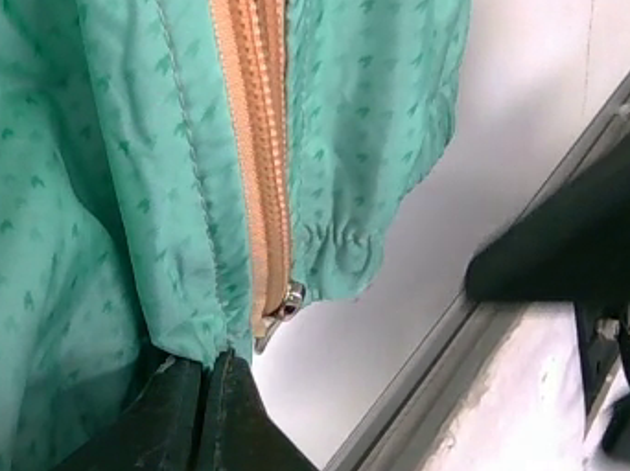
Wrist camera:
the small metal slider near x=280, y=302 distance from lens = 14.9 centimeters
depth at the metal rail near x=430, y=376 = 24.7 centimeters
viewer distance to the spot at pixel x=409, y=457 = 23.0 centimeters
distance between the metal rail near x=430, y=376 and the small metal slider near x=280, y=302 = 11.4 centimeters
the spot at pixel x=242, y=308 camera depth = 13.9 centimeters
